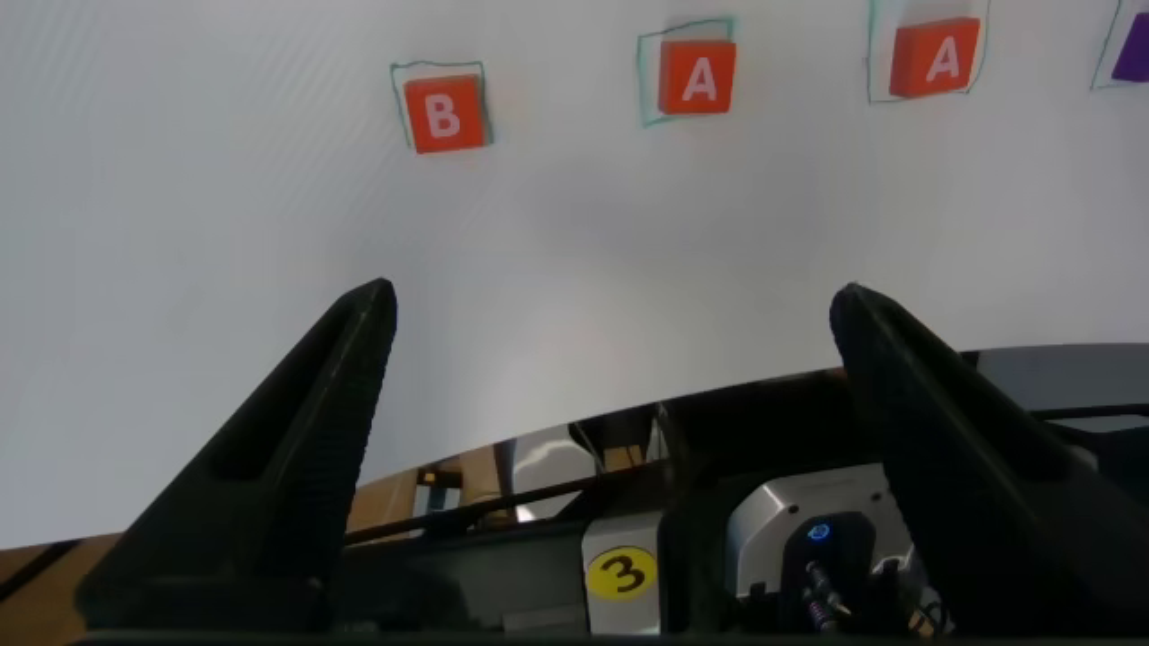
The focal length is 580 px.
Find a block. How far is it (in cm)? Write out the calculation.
Location: (936, 45)
Edges: (894, 58), (973, 58)
Span in the image = 973 - 894 = 79 px
Real span ≈ 3.4 cm
Distance = focal length × real span / span in the image = 580 × 3.4 / 79 = 25.0 cm
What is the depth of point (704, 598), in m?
0.443
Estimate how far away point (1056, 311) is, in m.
0.362
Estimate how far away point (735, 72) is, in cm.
26.7
